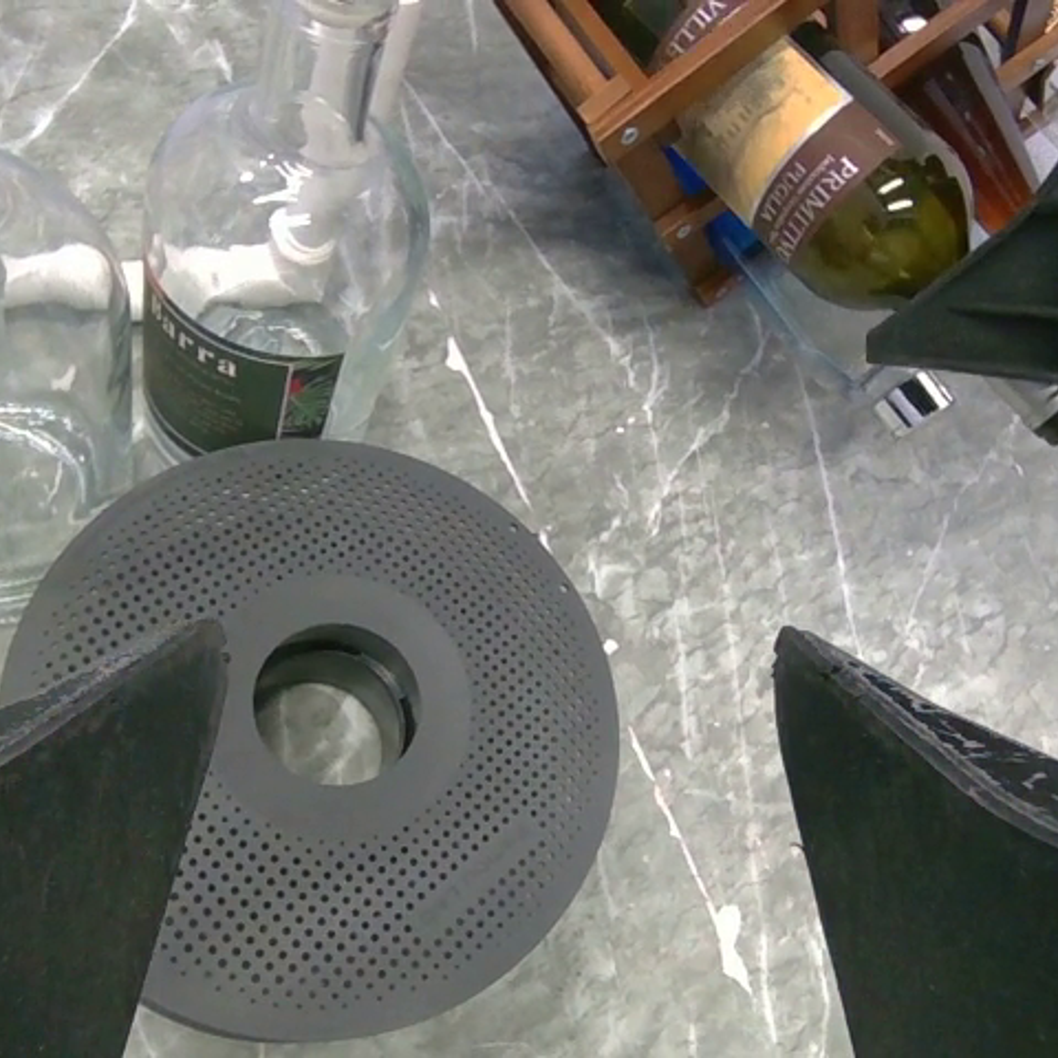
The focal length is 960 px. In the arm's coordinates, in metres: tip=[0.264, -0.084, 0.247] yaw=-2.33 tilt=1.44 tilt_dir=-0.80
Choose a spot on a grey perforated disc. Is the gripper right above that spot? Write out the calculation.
Grey perforated disc: pixel (371, 891)
Going straight down, the gripper lands at: (326, 867)
Error right in the image ≈ 0.014 m
Error up in the image ≈ -0.006 m
Image right, in the arm's axes = (cos(yaw), sin(yaw)) = (cos(-2.33), sin(-2.33)) = (-0.688, -0.725)
Image up, in the arm's axes = (-sin(yaw), cos(yaw)) = (0.725, -0.688)
Move = error right × image right + error up × image up = 0.014 × (-0.688, -0.725) + (-0.006) × (0.725, -0.688) = (-0.014, -0.006) m
Target = tip + move = (0.264, -0.084) + (-0.014, -0.006) = (0.250, -0.090) m
Length of the move = √((-0.014)² + (-0.006)²) = 0.015 m
Lined up (within 0.02 m)? 0.015 < 0.02, so yes
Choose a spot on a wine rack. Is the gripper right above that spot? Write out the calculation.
Wine rack: pixel (624, 100)
Going straight down, the gripper lands at: (326, 867)
Error right in the image ≈ 0.059 m
Error up in the image ≈ 0.257 m
Image right, in the arm's axes = (cos(yaw), sin(yaw)) = (cos(-2.33), sin(-2.33)) = (-0.688, -0.725)
Image up, in the arm's axes = (-sin(yaw), cos(yaw)) = (0.725, -0.688)
Move = error right × image right + error up × image up = 0.059 × (-0.688, -0.725) + 0.257 × (0.725, -0.688) = (0.146, -0.220) m
Target = tip + move = (0.264, -0.084) + (0.146, -0.220) = (0.410, -0.304) m
Length of the move = √(0.146² + (-0.220)²) = 0.264 m
Lined up (within 0.02 m)? 0.264 ≥ 0.02, so no
